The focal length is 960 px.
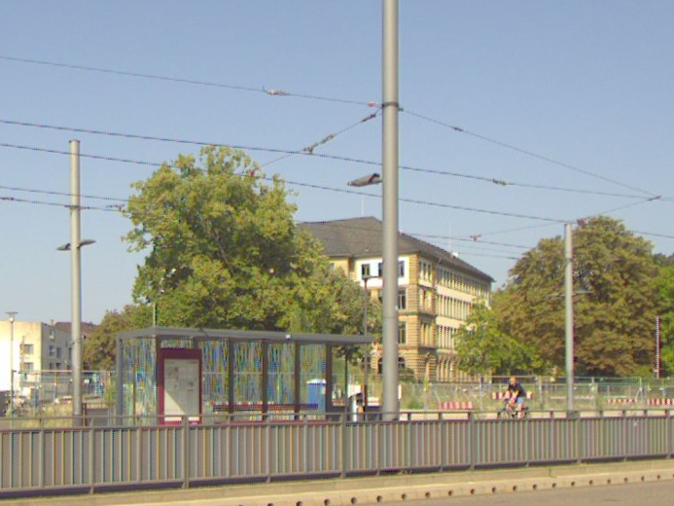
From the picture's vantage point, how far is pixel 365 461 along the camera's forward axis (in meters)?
15.3

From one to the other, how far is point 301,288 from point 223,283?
303 inches

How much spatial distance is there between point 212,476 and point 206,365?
44.3 ft

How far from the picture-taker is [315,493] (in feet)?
43.4

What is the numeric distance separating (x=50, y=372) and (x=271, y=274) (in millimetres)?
43057

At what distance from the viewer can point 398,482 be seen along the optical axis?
14.4 metres

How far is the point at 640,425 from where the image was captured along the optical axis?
19.7 meters

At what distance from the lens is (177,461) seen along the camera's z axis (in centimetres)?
1241

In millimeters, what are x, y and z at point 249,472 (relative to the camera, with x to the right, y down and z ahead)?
(-1210, 2960, 13406)

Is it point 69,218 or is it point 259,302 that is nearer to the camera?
point 69,218

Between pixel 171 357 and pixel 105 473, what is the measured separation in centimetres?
1348

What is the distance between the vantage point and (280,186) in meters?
81.8

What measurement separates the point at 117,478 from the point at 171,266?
67.2 metres

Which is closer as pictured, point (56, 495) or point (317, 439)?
point (56, 495)

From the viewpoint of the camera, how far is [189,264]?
242 feet

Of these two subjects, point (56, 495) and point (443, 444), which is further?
point (443, 444)

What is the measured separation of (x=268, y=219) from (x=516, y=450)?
61.4 meters

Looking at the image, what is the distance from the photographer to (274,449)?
1359cm

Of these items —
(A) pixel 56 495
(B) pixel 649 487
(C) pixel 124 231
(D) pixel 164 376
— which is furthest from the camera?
(C) pixel 124 231

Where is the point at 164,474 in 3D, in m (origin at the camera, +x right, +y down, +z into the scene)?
(-2.30, 2.86, 12.69)

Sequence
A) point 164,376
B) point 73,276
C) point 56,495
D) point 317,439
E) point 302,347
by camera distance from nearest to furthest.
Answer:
point 56,495 → point 317,439 → point 73,276 → point 164,376 → point 302,347

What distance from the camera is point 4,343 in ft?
156

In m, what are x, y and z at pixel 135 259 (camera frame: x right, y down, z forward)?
(-16.47, 0.30, 78.10)
